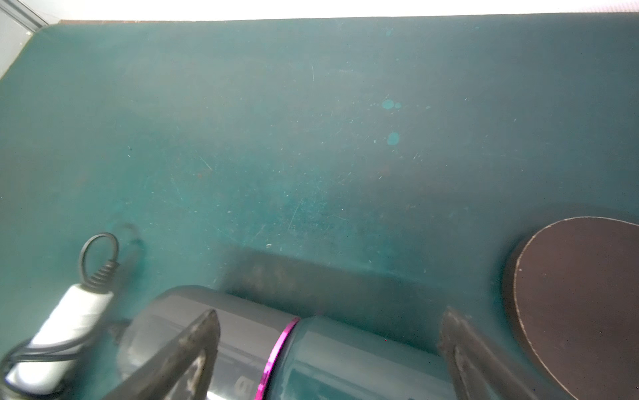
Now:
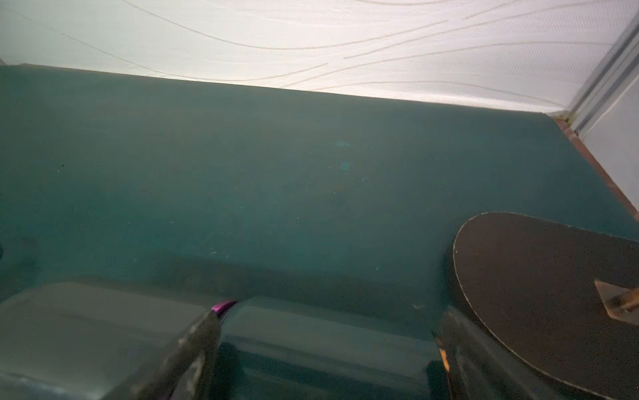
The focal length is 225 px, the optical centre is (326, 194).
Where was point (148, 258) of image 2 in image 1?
[219, 247]
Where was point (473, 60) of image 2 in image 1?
out of view
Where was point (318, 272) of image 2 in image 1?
[364, 271]
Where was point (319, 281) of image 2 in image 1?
[364, 281]
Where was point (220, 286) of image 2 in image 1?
[278, 278]
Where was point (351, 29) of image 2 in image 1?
out of view
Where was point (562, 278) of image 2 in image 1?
out of view
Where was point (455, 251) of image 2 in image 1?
[518, 268]
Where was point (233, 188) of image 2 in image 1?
[278, 172]
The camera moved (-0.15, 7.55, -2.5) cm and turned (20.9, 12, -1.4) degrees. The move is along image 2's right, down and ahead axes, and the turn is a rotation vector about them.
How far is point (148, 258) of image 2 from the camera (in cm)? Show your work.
Same point in image 1: (219, 247)
Lens distortion: small
Corrected for the turn = (219, 247) rotated by (-20.9, -12, 1.4) degrees = (121, 360)
Parallax in y = 360 − 258 = 102 px
Pixels from centre = 360 − 194 = 166 px
Depth = (focal length × move down − pixels from centre × move ahead) / parallax = (225 × 7.55 − 166 × (-2.5)) / 102 = (1698.75 − (-415)) / 102 = 2113.75 / 102 = 20.7 cm
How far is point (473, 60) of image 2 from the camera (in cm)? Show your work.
Same point in image 1: out of view, so can't triangulate
Depth ≈ 35.5 cm
